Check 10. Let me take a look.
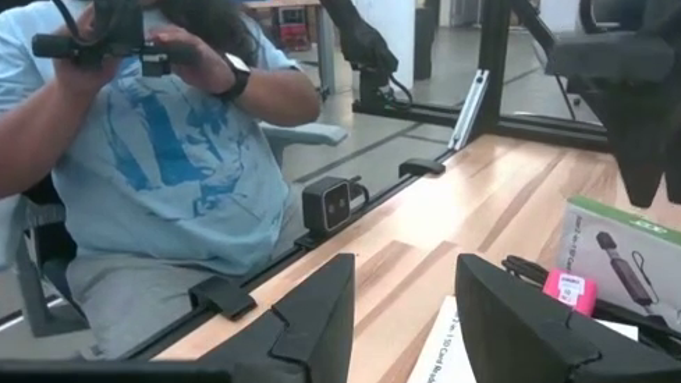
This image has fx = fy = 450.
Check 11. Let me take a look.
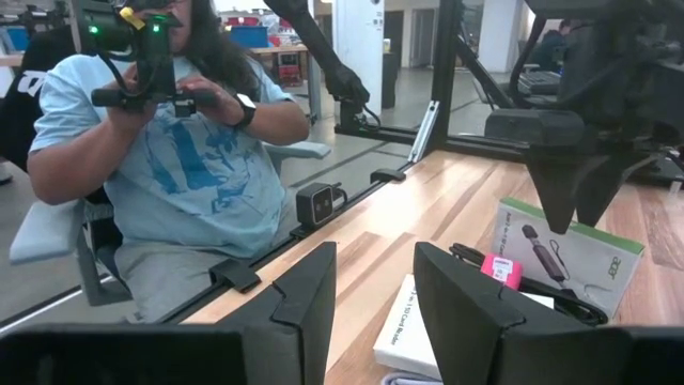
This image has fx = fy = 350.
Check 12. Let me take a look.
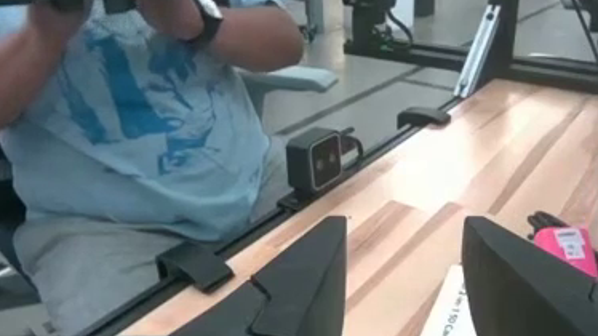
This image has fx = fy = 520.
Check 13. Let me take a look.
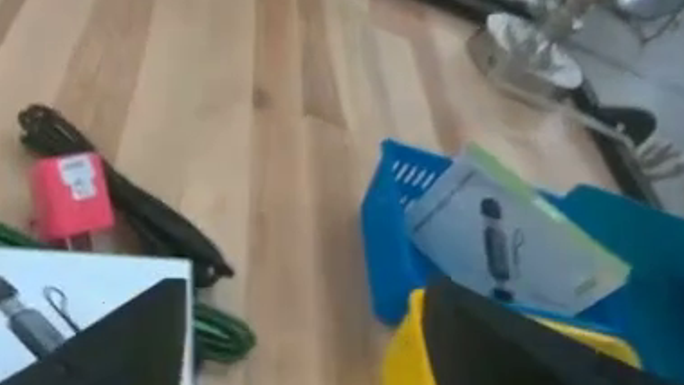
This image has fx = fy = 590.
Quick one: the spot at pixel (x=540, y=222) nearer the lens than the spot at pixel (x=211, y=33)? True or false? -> True
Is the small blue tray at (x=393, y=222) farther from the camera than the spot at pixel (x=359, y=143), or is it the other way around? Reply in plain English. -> Comparing the spot at pixel (x=359, y=143) and the small blue tray at (x=393, y=222), the more distant object is the spot at pixel (x=359, y=143).
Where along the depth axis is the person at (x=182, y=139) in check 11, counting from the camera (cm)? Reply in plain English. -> The camera depth at the person at (x=182, y=139) in check 11 is 58.0 centimeters.
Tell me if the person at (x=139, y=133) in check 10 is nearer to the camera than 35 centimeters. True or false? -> False
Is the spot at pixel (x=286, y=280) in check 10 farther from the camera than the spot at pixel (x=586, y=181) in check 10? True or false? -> False
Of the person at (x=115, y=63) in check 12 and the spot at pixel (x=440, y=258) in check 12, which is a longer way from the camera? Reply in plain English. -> Of the person at (x=115, y=63) in check 12 and the spot at pixel (x=440, y=258) in check 12, the more distant from the viewpoint is the person at (x=115, y=63) in check 12.
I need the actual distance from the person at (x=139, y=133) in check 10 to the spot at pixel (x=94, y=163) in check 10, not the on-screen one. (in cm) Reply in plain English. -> The 3D distance between the person at (x=139, y=133) in check 10 and the spot at pixel (x=94, y=163) in check 10 comes to 6.7 centimeters.
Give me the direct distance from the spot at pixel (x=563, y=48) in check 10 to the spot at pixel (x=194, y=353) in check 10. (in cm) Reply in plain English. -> A straight line from the spot at pixel (x=563, y=48) in check 10 to the spot at pixel (x=194, y=353) in check 10 would be 31.0 centimeters long.
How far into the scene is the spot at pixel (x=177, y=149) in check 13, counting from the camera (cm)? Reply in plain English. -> The spot at pixel (x=177, y=149) in check 13 sits 37.8 centimeters from the camera.
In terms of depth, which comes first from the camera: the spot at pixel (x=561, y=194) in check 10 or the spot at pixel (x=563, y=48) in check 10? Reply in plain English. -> Between the spot at pixel (x=561, y=194) in check 10 and the spot at pixel (x=563, y=48) in check 10, the one that comes first in depth is the spot at pixel (x=563, y=48) in check 10.
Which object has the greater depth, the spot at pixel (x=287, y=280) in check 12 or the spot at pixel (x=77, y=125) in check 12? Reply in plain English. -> Between the spot at pixel (x=287, y=280) in check 12 and the spot at pixel (x=77, y=125) in check 12, the one lying at greater depth is the spot at pixel (x=77, y=125) in check 12.
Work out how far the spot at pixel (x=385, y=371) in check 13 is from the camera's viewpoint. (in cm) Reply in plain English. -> The camera depth at the spot at pixel (x=385, y=371) in check 13 is 33.8 centimeters.
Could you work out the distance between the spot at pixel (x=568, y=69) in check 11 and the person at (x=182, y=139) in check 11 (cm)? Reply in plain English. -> Measured point to point, the spot at pixel (x=568, y=69) in check 11 and the person at (x=182, y=139) in check 11 are 54.4 centimeters apart.
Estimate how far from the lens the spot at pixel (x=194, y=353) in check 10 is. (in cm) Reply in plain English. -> The camera sees the spot at pixel (x=194, y=353) in check 10 at a depth of 32.8 centimeters.
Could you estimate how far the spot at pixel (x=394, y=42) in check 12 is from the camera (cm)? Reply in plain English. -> The z-distance from the camera to the spot at pixel (x=394, y=42) in check 12 is 89.2 centimeters.
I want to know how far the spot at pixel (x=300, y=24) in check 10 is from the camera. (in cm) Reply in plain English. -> Measured from the camera, the spot at pixel (x=300, y=24) in check 10 is 458.2 centimeters away.
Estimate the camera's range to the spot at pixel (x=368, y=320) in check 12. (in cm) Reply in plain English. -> From the lens, the spot at pixel (x=368, y=320) in check 12 is about 33.1 centimeters away.
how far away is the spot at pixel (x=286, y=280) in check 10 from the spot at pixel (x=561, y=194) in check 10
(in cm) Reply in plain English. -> The vector from the spot at pixel (x=561, y=194) in check 10 to the spot at pixel (x=286, y=280) in check 10 has a length of 36.0 centimeters.
